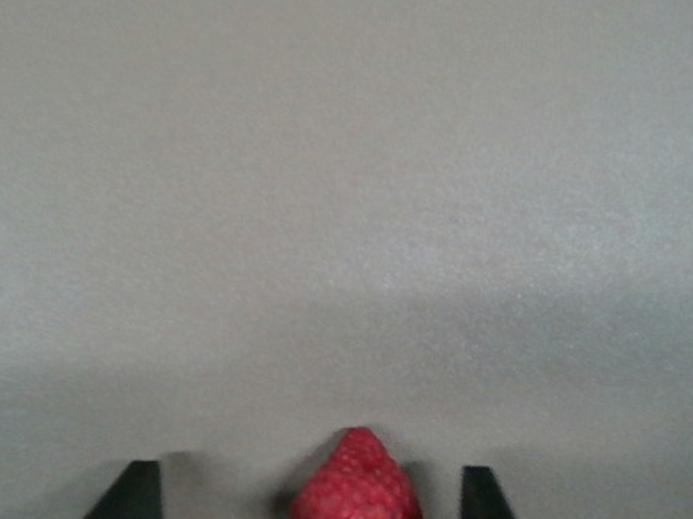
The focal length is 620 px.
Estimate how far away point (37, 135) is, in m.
0.159
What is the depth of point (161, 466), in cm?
15.6
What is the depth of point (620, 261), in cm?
18.0
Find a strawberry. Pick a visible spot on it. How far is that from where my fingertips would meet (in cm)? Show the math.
Where the fingertips would meet: at (311, 509), depth: about 16.4 cm
Strawberry: at (356, 516), depth: about 13.8 cm
Ahead = object depth - fingertip depth = 13.8 - 16.4 = -2.6 cm
Right of the fingertips: about 1.2 cm
Down from the fingertips: about -0.8 cm
Total distance = sqrt(ahead^2 + right^2 + down^2) = sqrt((-2.6)^2 + 1.2^2 + (-0.8)^2) = 3.0 cm
